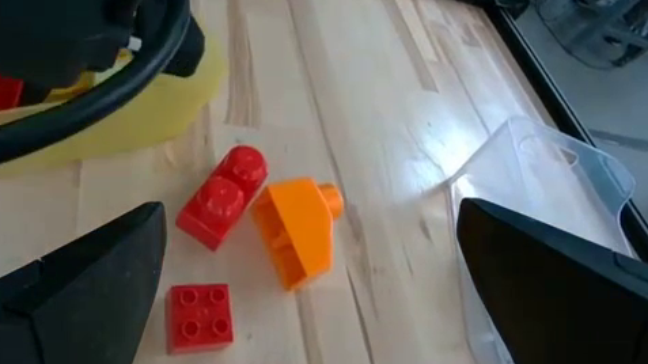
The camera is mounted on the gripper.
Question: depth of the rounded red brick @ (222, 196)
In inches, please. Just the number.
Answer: 10.2

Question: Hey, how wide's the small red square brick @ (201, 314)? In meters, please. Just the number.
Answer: 0.035

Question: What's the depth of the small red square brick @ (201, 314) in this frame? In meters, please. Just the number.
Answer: 0.234

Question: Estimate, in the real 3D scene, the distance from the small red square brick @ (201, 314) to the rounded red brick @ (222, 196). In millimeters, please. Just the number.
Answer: 65

